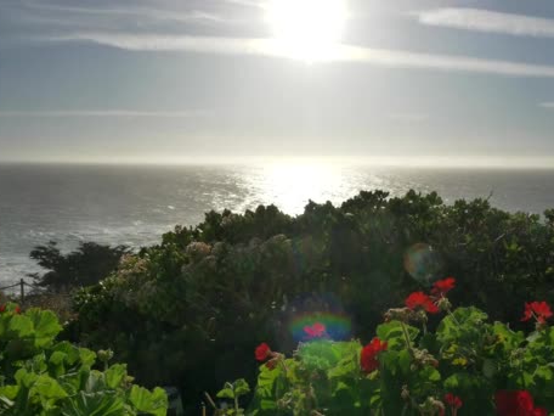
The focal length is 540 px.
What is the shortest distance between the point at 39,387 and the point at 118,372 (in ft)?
1.35

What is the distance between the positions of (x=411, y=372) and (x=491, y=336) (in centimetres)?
66

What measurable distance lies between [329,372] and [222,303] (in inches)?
147

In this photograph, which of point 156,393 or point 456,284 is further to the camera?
point 456,284

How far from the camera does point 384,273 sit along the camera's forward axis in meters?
6.10

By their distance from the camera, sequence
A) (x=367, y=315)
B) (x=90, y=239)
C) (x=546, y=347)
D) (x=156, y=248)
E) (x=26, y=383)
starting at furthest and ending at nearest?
(x=90, y=239) → (x=156, y=248) → (x=367, y=315) → (x=546, y=347) → (x=26, y=383)

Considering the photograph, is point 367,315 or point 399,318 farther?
point 367,315

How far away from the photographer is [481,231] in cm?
696

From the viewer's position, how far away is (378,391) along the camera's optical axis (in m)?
2.46

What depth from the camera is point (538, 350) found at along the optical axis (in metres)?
2.72

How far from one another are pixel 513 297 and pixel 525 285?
0.91ft

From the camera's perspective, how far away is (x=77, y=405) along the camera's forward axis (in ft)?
6.90

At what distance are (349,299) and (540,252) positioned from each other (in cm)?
273

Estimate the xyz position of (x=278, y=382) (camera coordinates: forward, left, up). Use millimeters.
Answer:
(2610, -10, -840)

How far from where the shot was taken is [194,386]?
5451 mm

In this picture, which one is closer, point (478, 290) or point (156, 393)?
point (156, 393)

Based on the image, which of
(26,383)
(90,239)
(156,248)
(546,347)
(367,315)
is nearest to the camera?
(26,383)

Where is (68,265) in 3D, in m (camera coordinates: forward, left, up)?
(28.11, 10.49, -2.92)

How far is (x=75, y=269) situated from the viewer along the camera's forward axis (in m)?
27.8

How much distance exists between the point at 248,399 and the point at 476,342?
265 centimetres

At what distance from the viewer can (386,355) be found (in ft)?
8.02

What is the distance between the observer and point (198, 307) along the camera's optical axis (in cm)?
596

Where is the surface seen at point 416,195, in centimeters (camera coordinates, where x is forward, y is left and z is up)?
(719, -187, 17)
